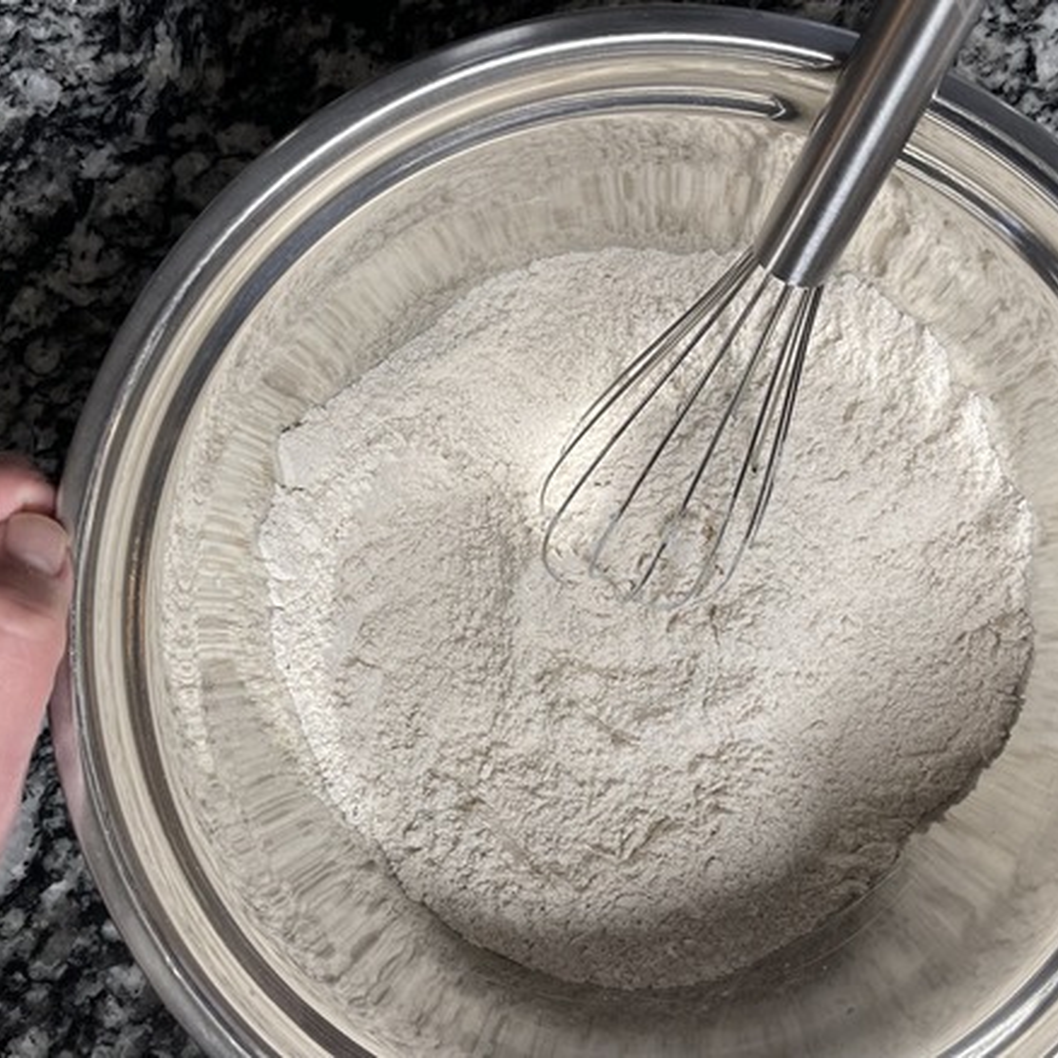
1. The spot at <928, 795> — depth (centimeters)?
54.3 centimeters
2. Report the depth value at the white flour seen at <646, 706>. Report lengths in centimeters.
53.9 centimeters
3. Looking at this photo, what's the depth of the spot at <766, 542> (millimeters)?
545 millimeters
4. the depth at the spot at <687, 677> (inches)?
21.3 inches
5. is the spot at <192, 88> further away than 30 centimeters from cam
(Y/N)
Y
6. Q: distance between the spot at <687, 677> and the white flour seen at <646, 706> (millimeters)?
12 millimeters
